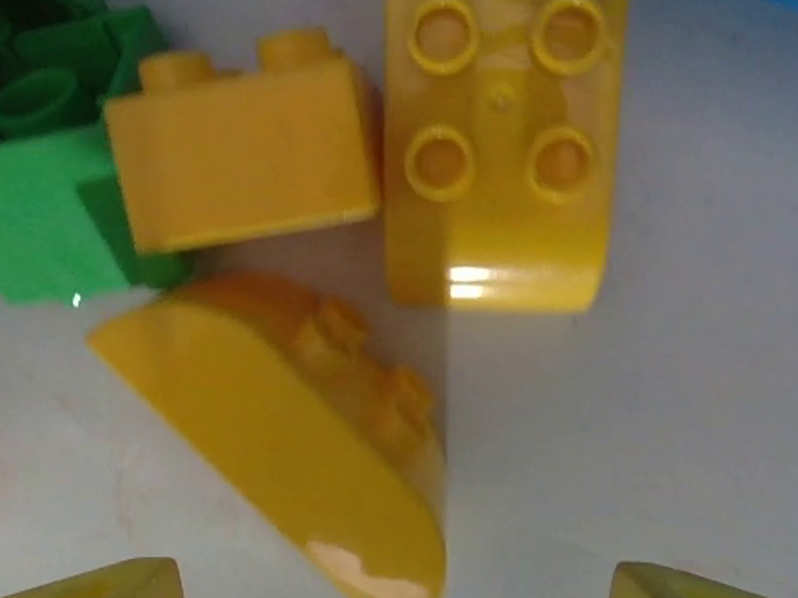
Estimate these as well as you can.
Q: To make the curved yellow brick near (287, 440) bump the yellow square brick near (504, 113) by a sideways shove, should the shove go leftward or rightward, as the camera sees it?
A: rightward
Q: In the picture, if the yellow square brick near (504, 113) slid a little to the left, would the sideways gap between the yellow square brick near (504, 113) and the small yellow brick near (241, 150) widen?
A: no
Q: If the photo were mistakenly rotated 180 degrees and then flipped left-to-right, which side of centre would the small yellow brick near (241, 150) be on, right or left?
A: left
